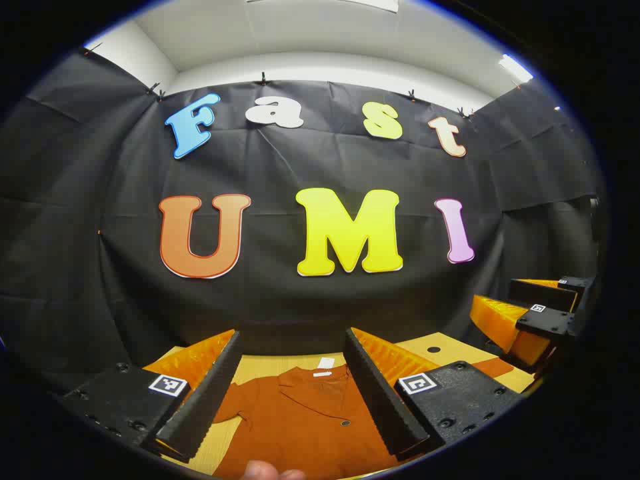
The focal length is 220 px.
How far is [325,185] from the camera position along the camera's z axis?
26.30 inches

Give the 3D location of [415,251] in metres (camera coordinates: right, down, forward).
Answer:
(0.334, 0.041, 0.690)

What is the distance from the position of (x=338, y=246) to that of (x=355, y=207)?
156 mm

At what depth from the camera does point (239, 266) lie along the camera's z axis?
59.6 cm

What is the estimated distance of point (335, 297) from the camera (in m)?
0.636

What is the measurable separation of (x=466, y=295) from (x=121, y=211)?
1.391 meters

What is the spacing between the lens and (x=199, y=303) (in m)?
0.567

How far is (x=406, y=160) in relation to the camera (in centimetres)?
72.2

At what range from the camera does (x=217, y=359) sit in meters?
0.088

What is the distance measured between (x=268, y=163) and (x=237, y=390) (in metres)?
0.780

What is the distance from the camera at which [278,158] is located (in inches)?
25.84

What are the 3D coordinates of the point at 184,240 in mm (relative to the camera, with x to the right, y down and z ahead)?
(-419, -2, 567)

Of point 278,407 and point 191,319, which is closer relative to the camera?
point 278,407

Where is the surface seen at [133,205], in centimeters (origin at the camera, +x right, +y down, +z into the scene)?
(-63.8, -14.7, 51.8)

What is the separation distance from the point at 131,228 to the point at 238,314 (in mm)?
501

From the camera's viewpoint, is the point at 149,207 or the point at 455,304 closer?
the point at 149,207

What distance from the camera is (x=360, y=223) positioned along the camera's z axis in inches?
26.10

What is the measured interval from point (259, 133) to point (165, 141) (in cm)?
39.2

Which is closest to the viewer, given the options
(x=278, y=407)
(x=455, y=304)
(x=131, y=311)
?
(x=278, y=407)

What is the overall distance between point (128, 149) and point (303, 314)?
38.10 inches

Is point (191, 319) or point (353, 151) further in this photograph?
point (353, 151)

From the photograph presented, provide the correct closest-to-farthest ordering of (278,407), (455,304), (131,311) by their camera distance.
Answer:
(278,407)
(131,311)
(455,304)

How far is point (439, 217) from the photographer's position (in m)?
0.719
